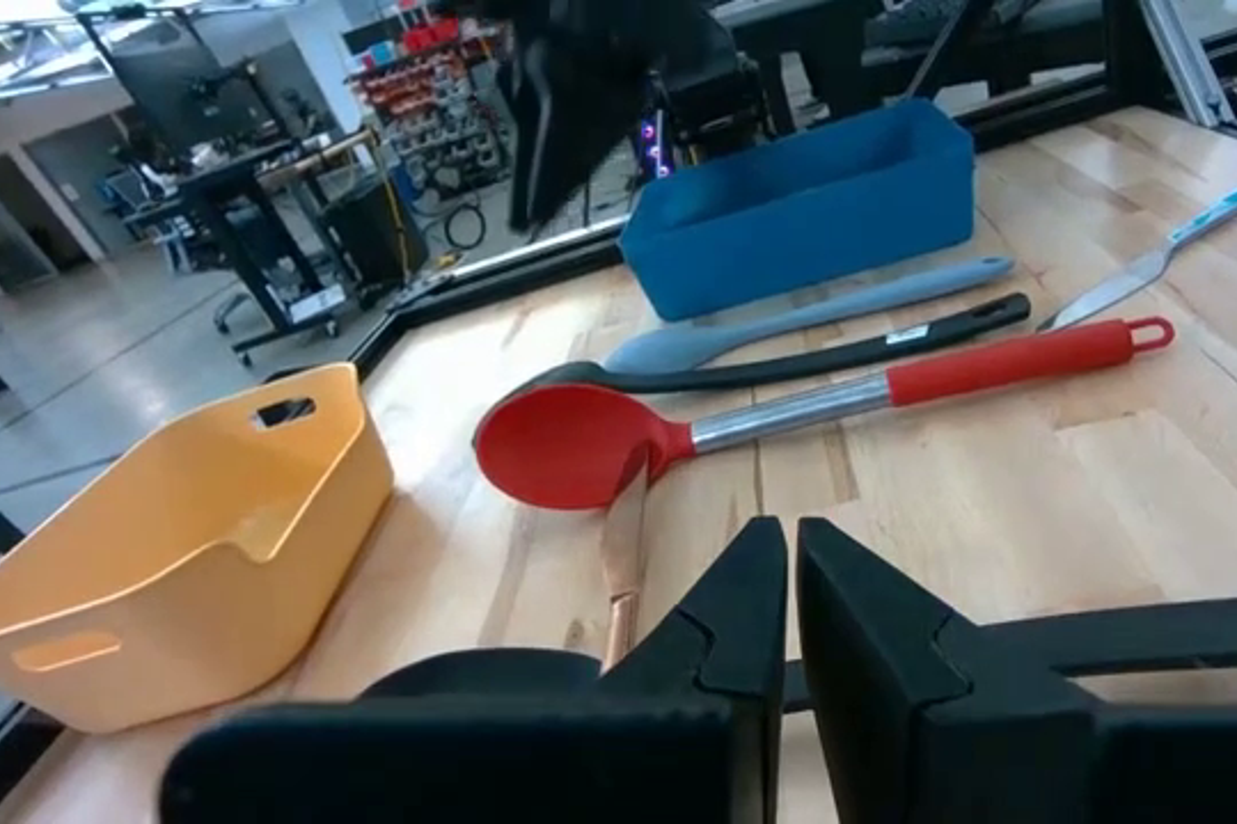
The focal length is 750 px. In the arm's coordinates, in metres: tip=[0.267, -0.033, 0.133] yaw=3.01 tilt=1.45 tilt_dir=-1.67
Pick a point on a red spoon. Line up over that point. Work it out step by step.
Red spoon: pixel (560, 436)
Going straight down, the gripper lands: below the image
Gap right in the image ≈ -0.121 m
Gap up in the image ≈ 0.247 m
Image right, in the arm's axes = (cos(yaw), sin(yaw)) = (cos(3.01), sin(3.01)) = (-0.991, 0.131)
Image up, in the arm's axes = (-sin(yaw), cos(yaw)) = (-0.131, -0.991)
Move = gap right · image right + gap up · image up = -0.121 · (-0.991, 0.131) + 0.247 · (-0.131, -0.991) = (0.088, -0.261) m
Goal = tip + move = (0.267, -0.033) + (0.088, -0.261) = (0.355, -0.294) m
Distance to move = √(0.088² + (-0.261)²) = 0.275 m
Lined up before moving (within 0.02 m)? 0.275 ≥ 0.02, so no
